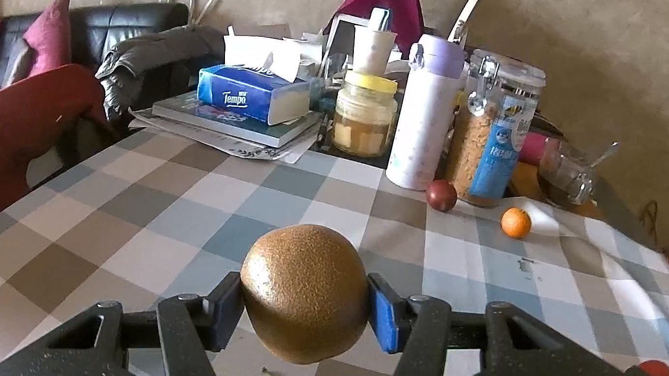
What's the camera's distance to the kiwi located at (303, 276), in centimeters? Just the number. 12.7
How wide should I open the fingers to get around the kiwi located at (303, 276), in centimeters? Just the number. 4.6
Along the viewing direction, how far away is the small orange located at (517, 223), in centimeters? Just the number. 37.6
